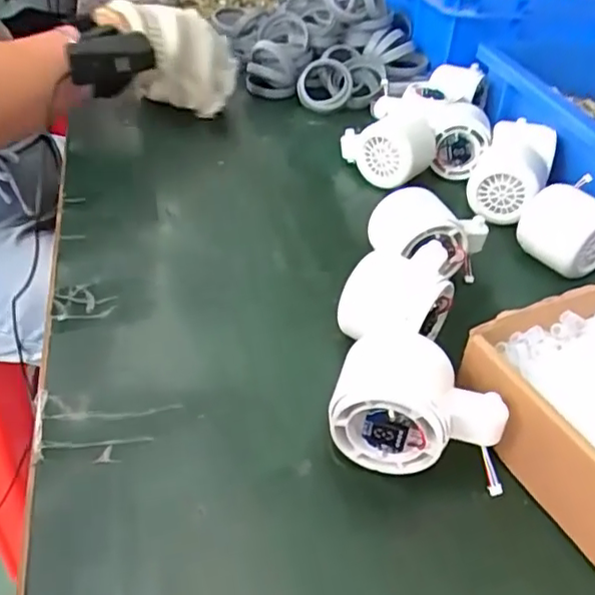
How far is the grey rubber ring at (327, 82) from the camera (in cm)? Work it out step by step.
Edge pixels: (296, 85), (352, 85)
True span ≈ 6.4 cm
Span in the image = 352 - 296 = 56 px
Focal length ≈ 610 px
Depth = focal length * true span / span in the image = 610 * 6.4 / 56 = 69.7 cm
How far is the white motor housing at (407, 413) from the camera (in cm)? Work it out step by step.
Edge pixels: (328, 413), (508, 413)
True span ≈ 9.4 cm
Span in the image = 508 - 328 = 180 px
Depth = focal length * true span / span in the image = 610 * 9.4 / 180 = 31.9 cm
